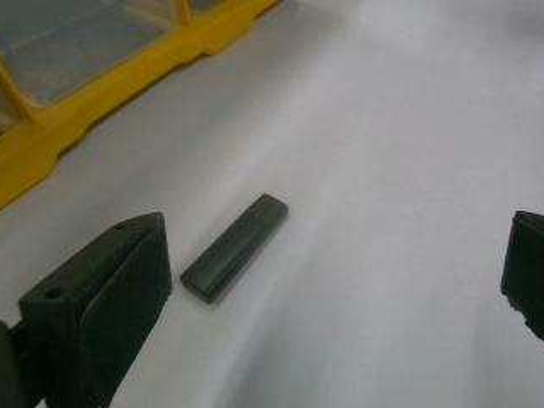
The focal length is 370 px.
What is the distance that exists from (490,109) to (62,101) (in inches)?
10.84

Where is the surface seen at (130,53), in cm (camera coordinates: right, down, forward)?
(-8.8, -9.4, 23.6)

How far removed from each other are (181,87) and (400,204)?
167 mm

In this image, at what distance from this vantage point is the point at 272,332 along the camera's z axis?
0.158 metres

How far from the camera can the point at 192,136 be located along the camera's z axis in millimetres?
230

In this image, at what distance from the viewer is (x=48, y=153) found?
0.204 m

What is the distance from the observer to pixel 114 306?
7.1cm

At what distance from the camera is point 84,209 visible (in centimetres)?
19.5

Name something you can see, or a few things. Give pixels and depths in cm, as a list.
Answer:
- stick (235, 247): 17.4 cm

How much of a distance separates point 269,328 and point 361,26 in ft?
0.911

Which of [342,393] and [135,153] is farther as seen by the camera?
[135,153]

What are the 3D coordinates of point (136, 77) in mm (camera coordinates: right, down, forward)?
(-84, -80, 237)

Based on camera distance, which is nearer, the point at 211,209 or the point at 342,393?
the point at 342,393

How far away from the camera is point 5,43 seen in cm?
17.7

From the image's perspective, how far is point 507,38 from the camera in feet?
1.036

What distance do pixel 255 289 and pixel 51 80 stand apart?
0.154 m

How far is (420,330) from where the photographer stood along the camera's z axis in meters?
0.159

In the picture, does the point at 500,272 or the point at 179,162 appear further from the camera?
the point at 179,162
